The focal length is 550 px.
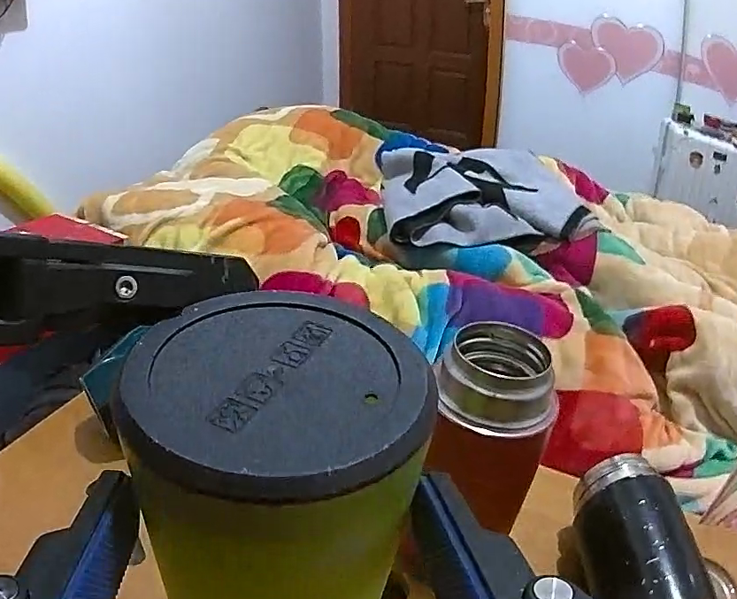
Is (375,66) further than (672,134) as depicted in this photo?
Yes

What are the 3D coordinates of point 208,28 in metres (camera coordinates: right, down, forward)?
(-0.571, -1.063, 1.870)

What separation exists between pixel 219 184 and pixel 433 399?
0.72 metres

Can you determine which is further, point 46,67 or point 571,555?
point 46,67

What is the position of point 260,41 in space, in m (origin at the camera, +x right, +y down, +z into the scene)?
(-0.434, -1.160, 2.215)

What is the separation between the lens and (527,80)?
1977 millimetres

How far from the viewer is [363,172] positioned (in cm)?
108.5

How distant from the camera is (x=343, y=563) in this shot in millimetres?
97

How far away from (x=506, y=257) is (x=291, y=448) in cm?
65.3

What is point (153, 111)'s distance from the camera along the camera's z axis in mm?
1705

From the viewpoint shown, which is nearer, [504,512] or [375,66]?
[504,512]

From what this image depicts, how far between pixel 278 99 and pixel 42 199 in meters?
1.43

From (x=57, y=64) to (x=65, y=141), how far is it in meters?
0.24

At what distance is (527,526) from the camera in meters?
0.30

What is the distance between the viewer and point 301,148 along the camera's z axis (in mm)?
1058

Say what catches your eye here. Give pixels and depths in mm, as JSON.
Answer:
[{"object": "open orange flask", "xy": [495, 434], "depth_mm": 206}, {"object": "lime-green cup", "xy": [278, 594], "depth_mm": 96}, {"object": "black lid", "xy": [278, 403], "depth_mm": 98}, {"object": "black bottle", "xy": [641, 541], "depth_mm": 221}]

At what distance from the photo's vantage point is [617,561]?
0.22m

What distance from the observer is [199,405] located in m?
0.09
